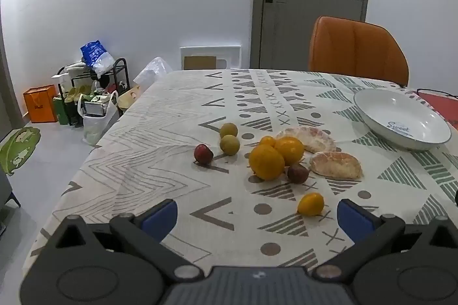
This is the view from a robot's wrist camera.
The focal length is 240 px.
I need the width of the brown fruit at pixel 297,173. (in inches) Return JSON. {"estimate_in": 1}
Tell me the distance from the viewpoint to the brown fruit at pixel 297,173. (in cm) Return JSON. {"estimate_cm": 27}
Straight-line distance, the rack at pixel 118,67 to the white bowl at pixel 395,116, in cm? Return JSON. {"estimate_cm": 185}
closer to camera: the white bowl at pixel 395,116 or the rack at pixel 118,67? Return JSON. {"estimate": "white bowl"}
